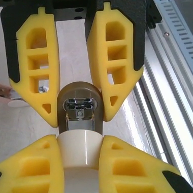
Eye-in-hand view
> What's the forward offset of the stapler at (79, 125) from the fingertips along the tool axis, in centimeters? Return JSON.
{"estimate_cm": 0.8}
